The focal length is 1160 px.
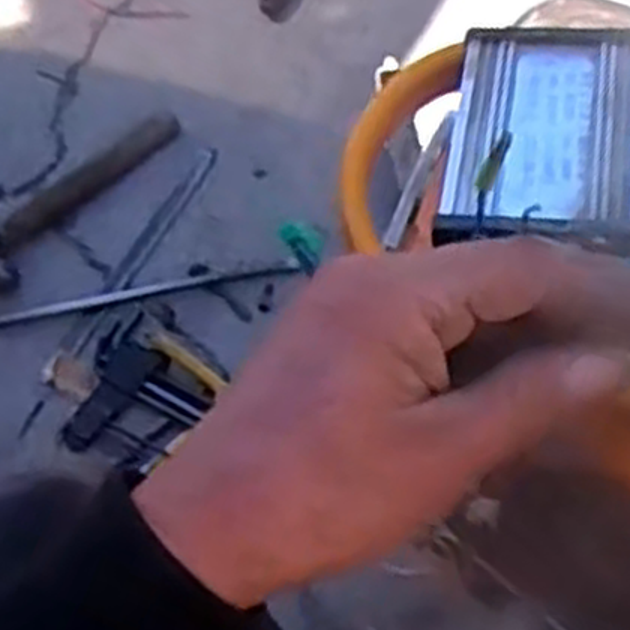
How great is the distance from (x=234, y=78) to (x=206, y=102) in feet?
0.132

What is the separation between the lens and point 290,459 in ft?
0.962

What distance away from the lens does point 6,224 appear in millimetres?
1116

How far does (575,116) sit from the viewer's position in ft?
1.355

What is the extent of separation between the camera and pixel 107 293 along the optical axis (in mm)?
1073

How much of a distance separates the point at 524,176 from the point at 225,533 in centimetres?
17.4

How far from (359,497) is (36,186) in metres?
0.925

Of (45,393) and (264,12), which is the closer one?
(45,393)

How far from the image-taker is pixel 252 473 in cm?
29.6

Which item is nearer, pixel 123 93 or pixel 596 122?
pixel 596 122

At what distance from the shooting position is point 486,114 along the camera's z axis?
1.371 feet

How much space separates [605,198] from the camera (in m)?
0.383

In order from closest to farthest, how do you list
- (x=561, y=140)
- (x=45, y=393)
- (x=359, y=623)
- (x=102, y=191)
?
(x=561, y=140) → (x=359, y=623) → (x=45, y=393) → (x=102, y=191)

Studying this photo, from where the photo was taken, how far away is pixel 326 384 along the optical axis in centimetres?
29.7

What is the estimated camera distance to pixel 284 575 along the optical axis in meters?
0.296

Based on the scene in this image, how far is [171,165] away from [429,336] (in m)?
0.877

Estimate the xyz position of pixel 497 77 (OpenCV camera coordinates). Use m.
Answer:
(0.068, -0.088, 0.428)

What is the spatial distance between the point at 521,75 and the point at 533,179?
0.054m

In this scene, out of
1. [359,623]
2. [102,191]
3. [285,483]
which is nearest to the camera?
[285,483]

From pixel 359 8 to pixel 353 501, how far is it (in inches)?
40.66

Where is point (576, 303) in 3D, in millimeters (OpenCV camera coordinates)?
(72, -3, 313)

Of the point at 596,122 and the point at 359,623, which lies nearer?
the point at 596,122

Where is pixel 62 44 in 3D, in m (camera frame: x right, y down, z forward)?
(-0.268, -0.287, 1.249)
